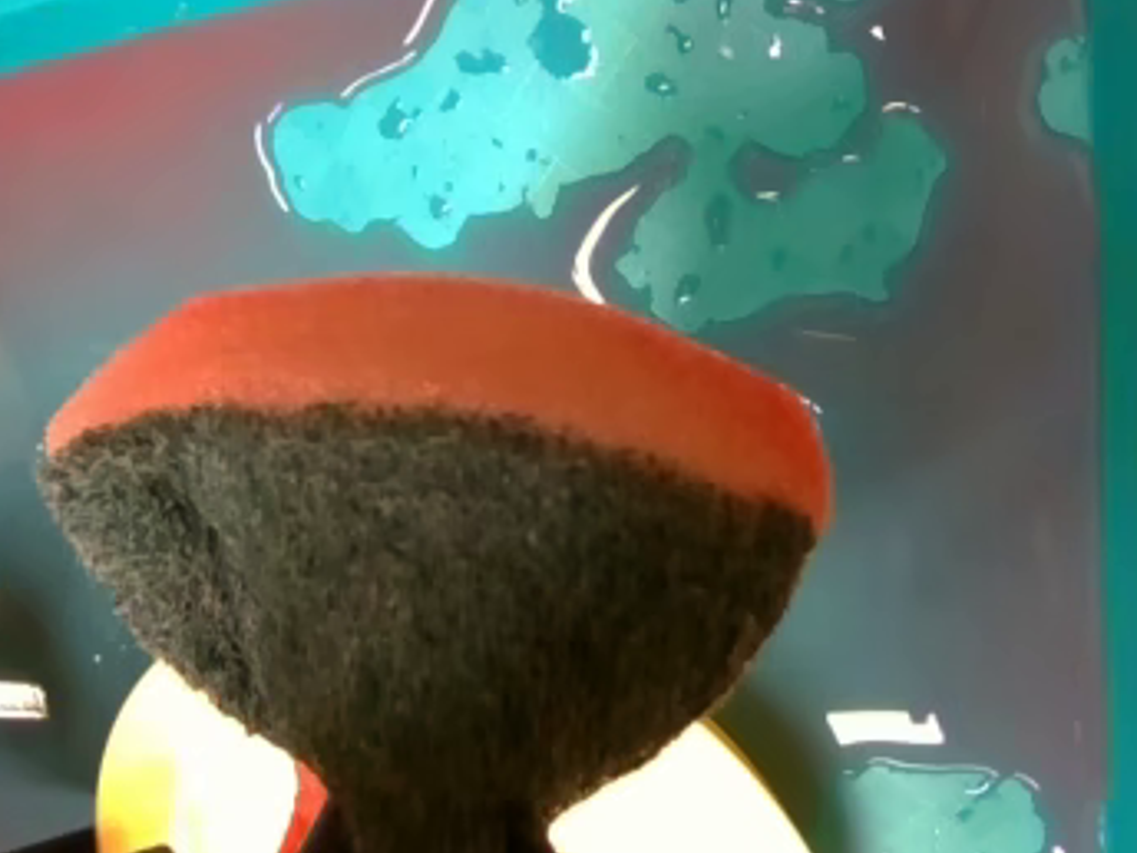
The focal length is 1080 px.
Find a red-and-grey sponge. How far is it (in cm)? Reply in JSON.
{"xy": [444, 504], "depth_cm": 7.2}
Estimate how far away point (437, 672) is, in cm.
7.5
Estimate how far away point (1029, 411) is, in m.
0.187
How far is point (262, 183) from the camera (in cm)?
22.2
